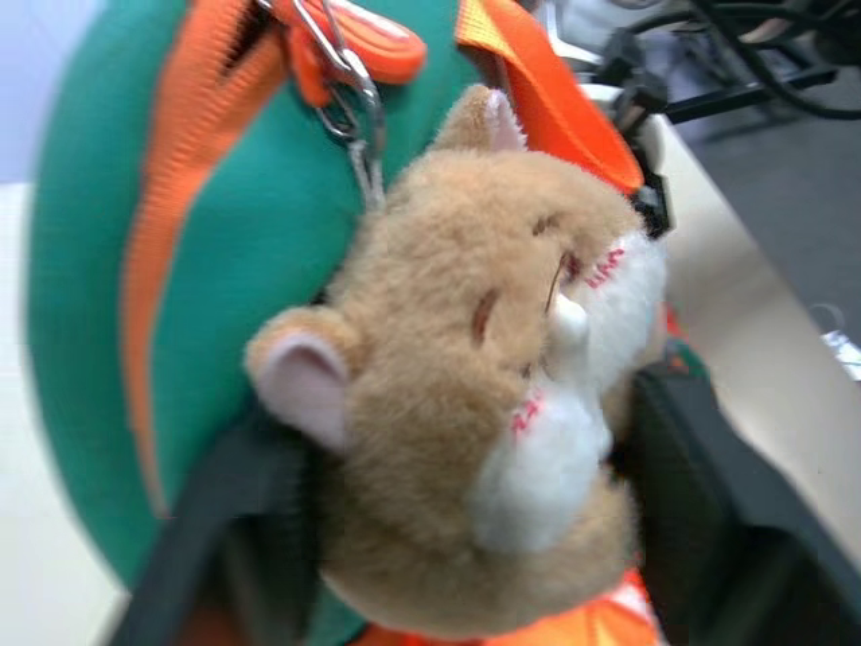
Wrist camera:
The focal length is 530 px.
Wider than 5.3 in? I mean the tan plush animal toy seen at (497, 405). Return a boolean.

false

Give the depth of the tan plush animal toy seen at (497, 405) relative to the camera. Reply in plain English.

It's roughly 2.6 in from the lens.

